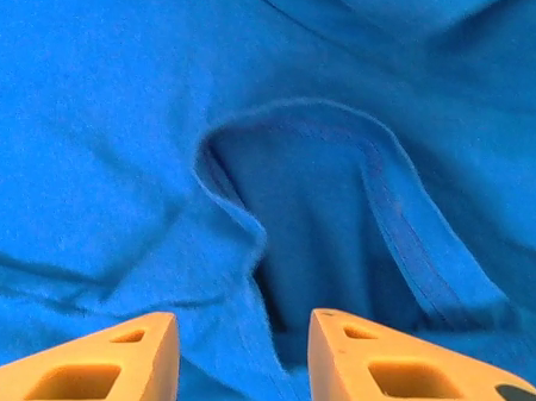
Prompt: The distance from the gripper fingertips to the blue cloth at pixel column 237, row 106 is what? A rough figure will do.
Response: 0.08 m

